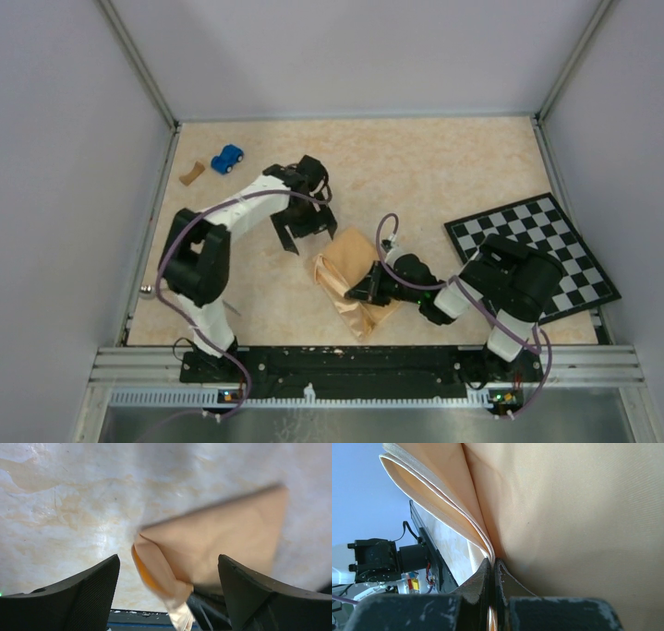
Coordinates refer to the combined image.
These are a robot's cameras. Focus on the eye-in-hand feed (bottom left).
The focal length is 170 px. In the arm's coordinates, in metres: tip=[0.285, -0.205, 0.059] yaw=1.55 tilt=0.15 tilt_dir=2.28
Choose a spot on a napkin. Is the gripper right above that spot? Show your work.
Napkin: at (219, 537)
Going straight down, the gripper lands at: (164, 524)
Error right in the picture ~ 0.068 m
Error up in the picture ~ -0.028 m
Picture right, in the arm's axes = (cos(yaw), sin(yaw)) = (cos(1.55), sin(1.55)) = (0.021, 1.000)
Picture up, in the arm's axes = (-sin(yaw), cos(yaw)) = (-1.000, 0.021)
Move = error right * picture right + error up * picture up = 0.068 * (0.021, 1.000) + (-0.028) * (-1.000, 0.021) = (0.029, 0.067) m
Goal = tip + move = (0.285, -0.205) + (0.029, 0.067) = (0.314, -0.138) m
Distance to move = sqrt(0.029**2 + 0.067**2) = 0.073 m
Lined up (within 0.02 m)? 0.073 >= 0.02, so no
